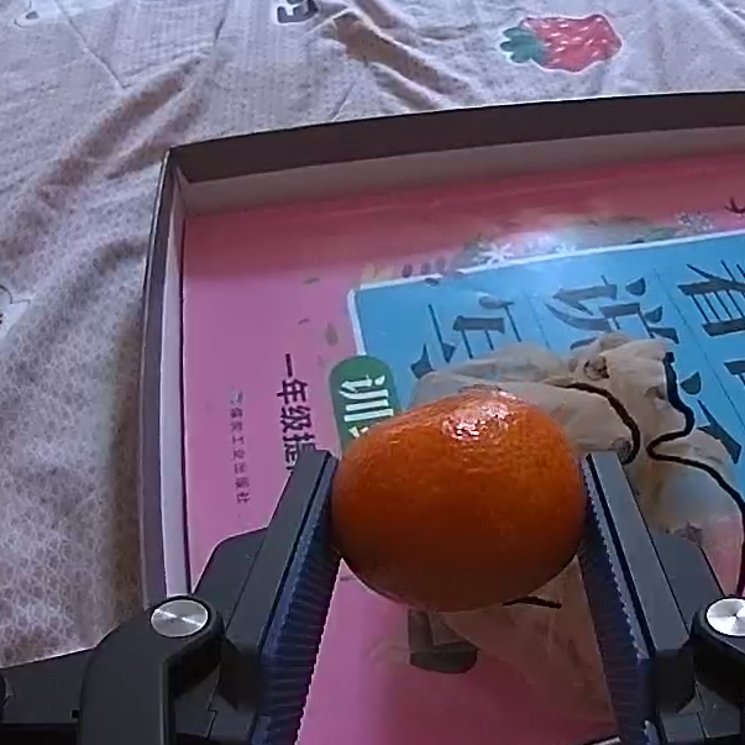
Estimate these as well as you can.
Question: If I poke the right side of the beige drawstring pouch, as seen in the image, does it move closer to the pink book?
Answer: yes

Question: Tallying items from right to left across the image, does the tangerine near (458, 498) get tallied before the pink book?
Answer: yes

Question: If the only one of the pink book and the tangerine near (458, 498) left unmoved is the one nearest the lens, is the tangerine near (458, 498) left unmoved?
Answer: yes

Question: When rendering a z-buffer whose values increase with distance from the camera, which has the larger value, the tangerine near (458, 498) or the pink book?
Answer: the pink book

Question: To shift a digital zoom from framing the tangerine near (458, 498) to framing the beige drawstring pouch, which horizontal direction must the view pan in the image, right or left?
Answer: right

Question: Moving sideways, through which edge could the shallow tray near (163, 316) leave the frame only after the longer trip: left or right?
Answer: right

